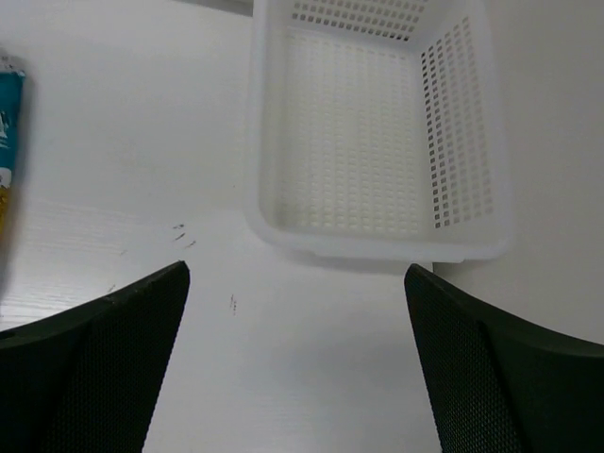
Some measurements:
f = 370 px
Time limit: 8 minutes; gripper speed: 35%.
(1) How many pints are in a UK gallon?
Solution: 8 pints
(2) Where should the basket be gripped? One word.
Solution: Rim
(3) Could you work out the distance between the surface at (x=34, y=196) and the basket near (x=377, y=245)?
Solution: 33.3 cm
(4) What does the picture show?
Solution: An empty white basket with perforated sides sits on a pale surface, with a blue and yellow item partly visible at the left edge and two black gripper fingers in the foreground.
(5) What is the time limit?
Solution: The time limit is 8 minutes.
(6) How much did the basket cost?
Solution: I can't tell its price from the photo.
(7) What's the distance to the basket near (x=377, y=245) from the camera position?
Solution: 31.8 cm
